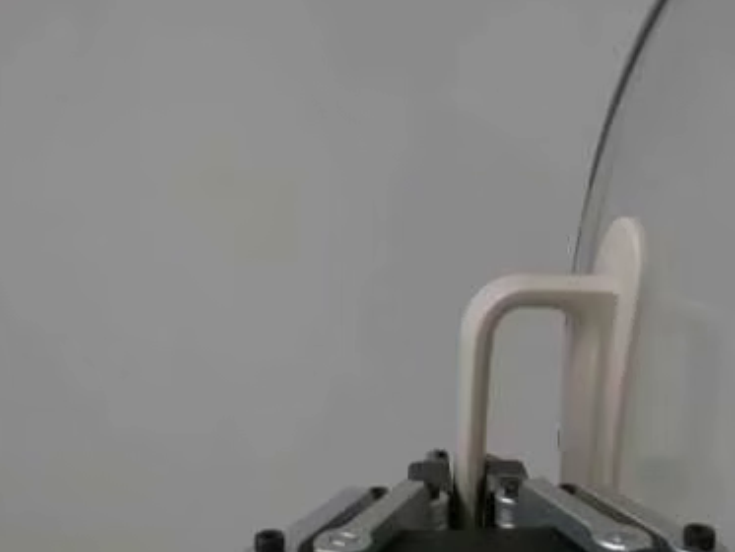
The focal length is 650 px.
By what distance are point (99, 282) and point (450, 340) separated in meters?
0.314

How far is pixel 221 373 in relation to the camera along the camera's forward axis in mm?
605

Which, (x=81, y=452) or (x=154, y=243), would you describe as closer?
(x=154, y=243)

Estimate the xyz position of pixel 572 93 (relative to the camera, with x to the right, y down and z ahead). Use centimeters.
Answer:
(16.2, -14.3, 50.4)

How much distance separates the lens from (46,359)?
24.40 inches

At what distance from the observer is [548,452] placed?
58.4 centimetres

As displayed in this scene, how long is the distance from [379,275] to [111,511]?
14.43 inches

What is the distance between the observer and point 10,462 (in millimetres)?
649

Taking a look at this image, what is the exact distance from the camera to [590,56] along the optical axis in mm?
496

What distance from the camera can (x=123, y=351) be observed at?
609 mm

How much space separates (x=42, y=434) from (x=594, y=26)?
1.998 feet

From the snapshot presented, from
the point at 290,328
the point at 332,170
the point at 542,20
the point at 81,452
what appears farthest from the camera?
the point at 81,452

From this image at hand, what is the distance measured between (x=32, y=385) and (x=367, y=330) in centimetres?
31.9

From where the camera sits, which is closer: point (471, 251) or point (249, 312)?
point (471, 251)

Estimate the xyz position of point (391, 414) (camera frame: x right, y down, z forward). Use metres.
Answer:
(0.023, 0.129, 0.596)

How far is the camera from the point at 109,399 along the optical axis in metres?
0.623

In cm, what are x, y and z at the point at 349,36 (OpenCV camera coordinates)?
(-1.2, -18.4, 51.5)

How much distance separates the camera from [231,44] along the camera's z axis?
0.528 meters

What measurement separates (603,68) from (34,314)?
533 mm

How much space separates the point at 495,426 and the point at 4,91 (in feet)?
1.645

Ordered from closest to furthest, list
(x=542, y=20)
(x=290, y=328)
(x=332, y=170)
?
(x=542, y=20)
(x=332, y=170)
(x=290, y=328)

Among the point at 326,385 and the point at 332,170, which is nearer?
the point at 332,170

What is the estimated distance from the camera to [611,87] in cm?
49.9
